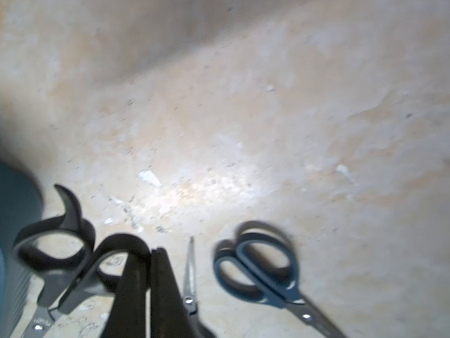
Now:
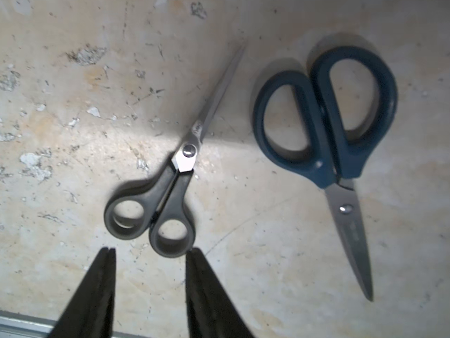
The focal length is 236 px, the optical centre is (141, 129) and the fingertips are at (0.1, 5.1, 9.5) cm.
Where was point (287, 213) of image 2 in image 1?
[272, 322]
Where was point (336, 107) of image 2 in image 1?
[259, 266]
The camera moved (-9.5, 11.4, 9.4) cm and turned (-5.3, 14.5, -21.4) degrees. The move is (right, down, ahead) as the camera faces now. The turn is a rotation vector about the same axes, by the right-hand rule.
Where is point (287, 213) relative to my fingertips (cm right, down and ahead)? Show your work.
Same point in image 1: (272, 322)
Lens distortion: small
Corrected for the turn = (272, 322) rotated by (5.3, -14.5, 21.4) degrees = (134, 297)
Parallax in x = 134 − 287 = -153 px
Pixels from centre = 134 − 141 = -7 px
Depth = (focal length × move right − pixels from centre × move ahead) ÷ parallax = (236 × (-9.5) − (-7) × 9.4) ÷ (-153) = (-2242 − (-65.8)) ÷ (-153) = -2176.2 ÷ (-153) = 14.2 cm
Right of the camera ≈ 8.8 cm
Down from the camera ≈ 4.8 cm
Offset = (right, down, depth) − fingertips = (8.8, 4.8, 14.2) − (0.1, 5.1, 9.5) = (8.7, -0.3, 4.7) cm
Would closing now pinch that exact spot? no
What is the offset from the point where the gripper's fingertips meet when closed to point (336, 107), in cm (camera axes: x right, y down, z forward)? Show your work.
Same point in image 1: (259, 266)
Lens distortion: small
Corrected for the turn = (259, 266) rotated by (5.3, -14.5, 21.4) degrees = (142, 251)
Parallax in x = 142 − 336 = -194 px
Pixels from centre = 142 − 141 = 1 px
Depth = (focal length × move right − pixels from centre × move ahead) ÷ parallax = (236 × (-9.5) − 1 × 9.4) ÷ (-194) = (-2242 − 9.4) ÷ (-194) = -2251.4 ÷ (-194) = 11.6 cm
Right of the camera = (x − centre x) × depth ÷ focal length = (336 − 141) × 11.6 ÷ 236 = 9.6 cm
Down from the camera = (y − centre y) × depth ÷ focal length = (107 − 129) × 11.6 ÷ 236 = -1.1 cm
Offset = (right, down, depth) − fingertips = (9.6, -1.1, 11.6) − (0.1, 5.1, 9.5) = (9.5, -6.2, 2.1) cm
Would closing now pinch that exact spot? no
